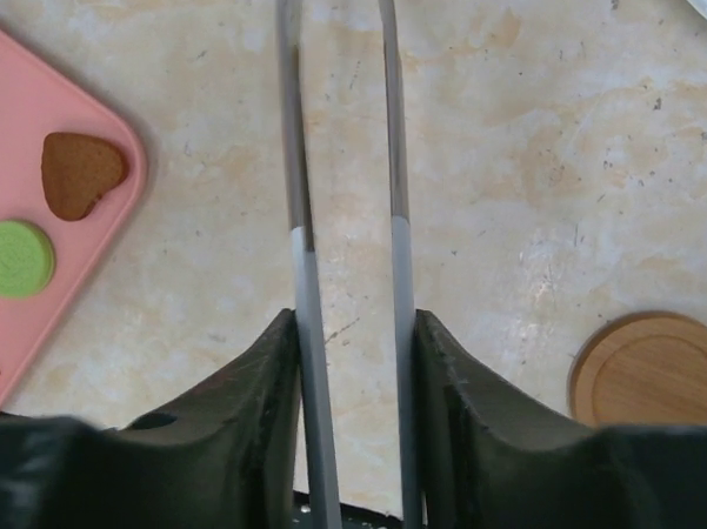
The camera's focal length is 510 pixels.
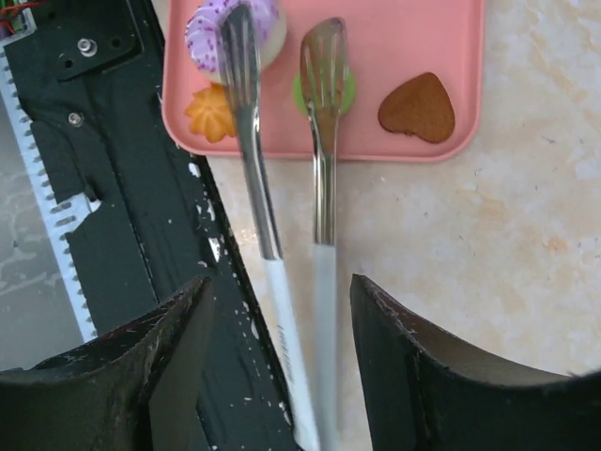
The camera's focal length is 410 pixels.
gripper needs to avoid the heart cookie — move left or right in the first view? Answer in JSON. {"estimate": "right"}
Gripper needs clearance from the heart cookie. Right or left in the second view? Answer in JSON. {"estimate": "left"}
